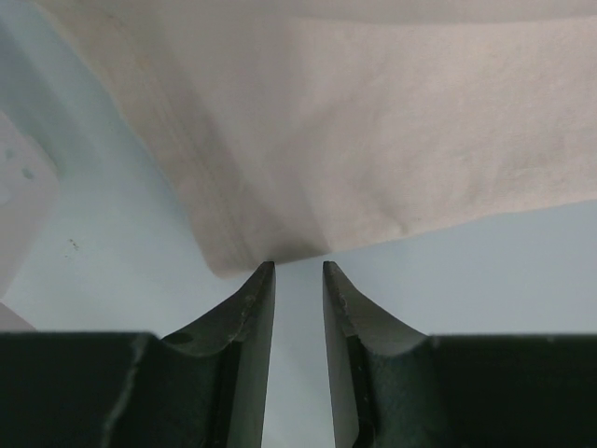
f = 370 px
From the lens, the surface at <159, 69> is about 117 millimetres away.
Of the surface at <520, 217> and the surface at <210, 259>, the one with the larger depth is the surface at <210, 259>.
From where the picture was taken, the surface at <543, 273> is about 145 millimetres away.
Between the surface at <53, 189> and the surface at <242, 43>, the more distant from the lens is the surface at <53, 189>.
